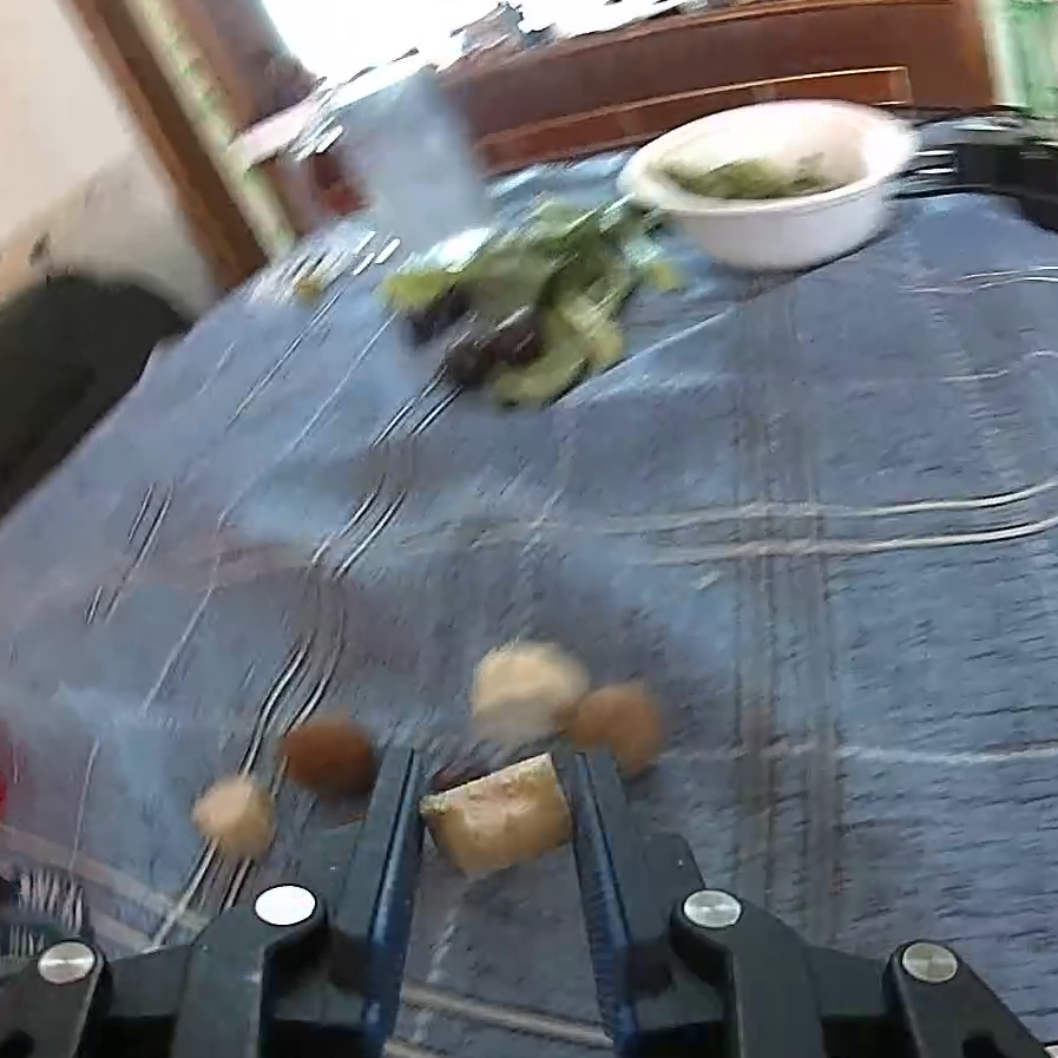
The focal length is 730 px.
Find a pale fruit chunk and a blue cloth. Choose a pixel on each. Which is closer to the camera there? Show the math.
Pale fruit chunk: pixel (497, 821), depth ~ 11.0 cm
Blue cloth: pixel (1033, 645), depth ~ 14.5 cm
Compare the depths: 11.0 < 14.5
Closer: pale fruit chunk
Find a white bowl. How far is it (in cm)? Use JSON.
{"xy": [863, 145], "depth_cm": 28.6}
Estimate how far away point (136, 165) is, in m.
1.371
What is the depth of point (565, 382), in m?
0.296
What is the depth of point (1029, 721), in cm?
13.4
